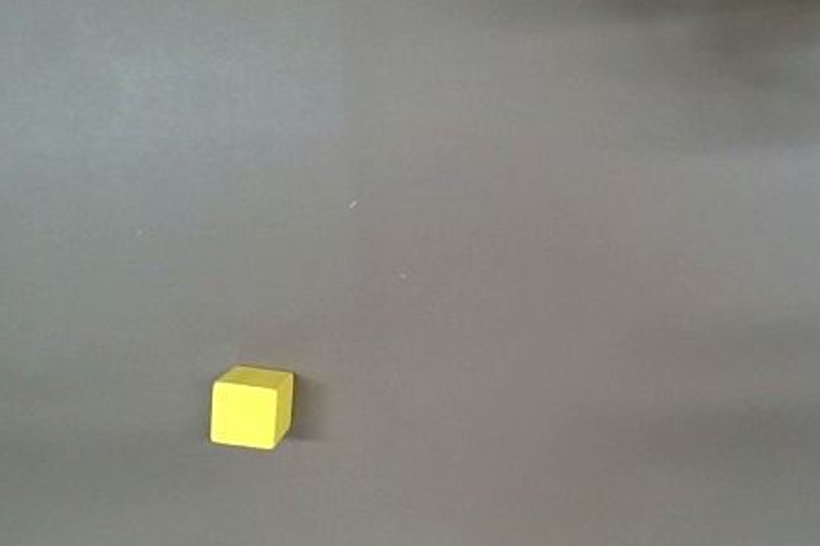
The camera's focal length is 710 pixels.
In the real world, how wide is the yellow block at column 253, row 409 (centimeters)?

5.9

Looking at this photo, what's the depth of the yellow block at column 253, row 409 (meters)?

0.538

